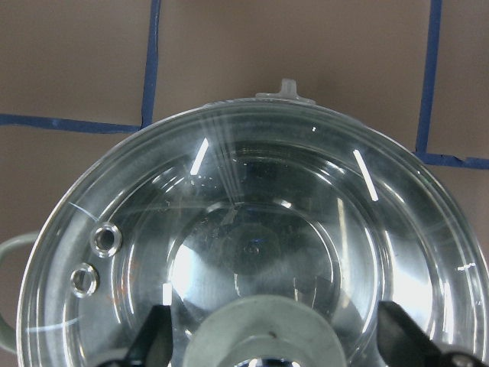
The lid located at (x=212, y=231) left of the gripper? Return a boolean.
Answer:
true
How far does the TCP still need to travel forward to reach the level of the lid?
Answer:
The lid: 11.5 centimeters.
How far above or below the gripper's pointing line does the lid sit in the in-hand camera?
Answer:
1.1 centimeters up relative to the gripper axis.
